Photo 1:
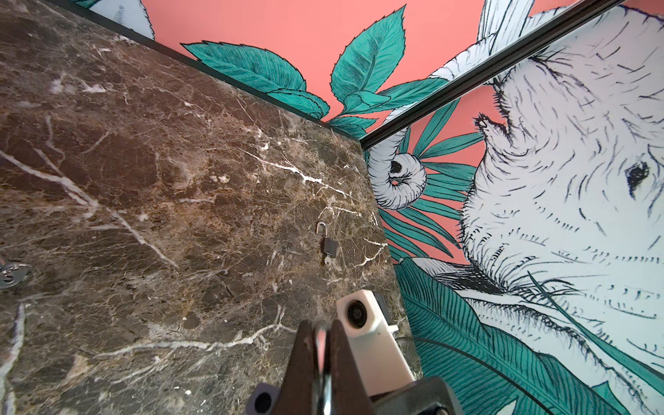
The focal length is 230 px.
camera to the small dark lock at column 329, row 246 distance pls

About 45.3 centimeters

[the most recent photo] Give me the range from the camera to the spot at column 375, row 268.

About 56.0 centimeters

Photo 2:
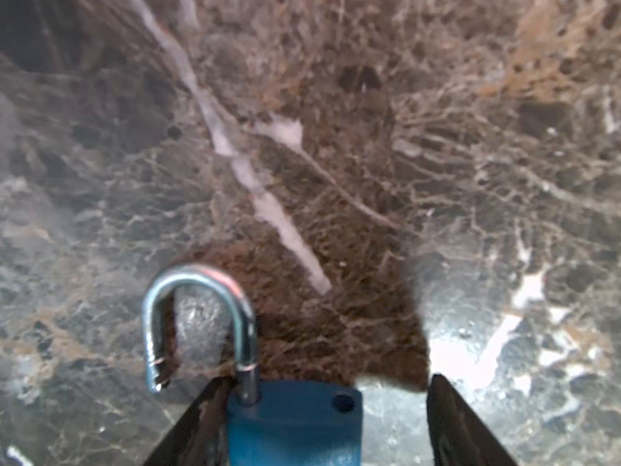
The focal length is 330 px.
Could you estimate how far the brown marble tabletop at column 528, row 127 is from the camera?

About 7.8 centimeters

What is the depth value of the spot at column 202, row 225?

About 8.8 centimeters

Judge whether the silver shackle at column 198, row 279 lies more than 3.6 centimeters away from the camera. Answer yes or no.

Yes

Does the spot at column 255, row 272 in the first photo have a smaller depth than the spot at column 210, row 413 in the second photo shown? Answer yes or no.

No

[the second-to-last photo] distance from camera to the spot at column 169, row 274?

About 25.3 centimeters

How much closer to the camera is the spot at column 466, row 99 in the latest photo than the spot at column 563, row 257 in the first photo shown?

39.9 centimeters

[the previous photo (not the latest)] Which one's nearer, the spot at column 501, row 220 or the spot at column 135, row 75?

The spot at column 135, row 75

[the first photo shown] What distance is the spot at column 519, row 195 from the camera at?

About 52.7 centimeters

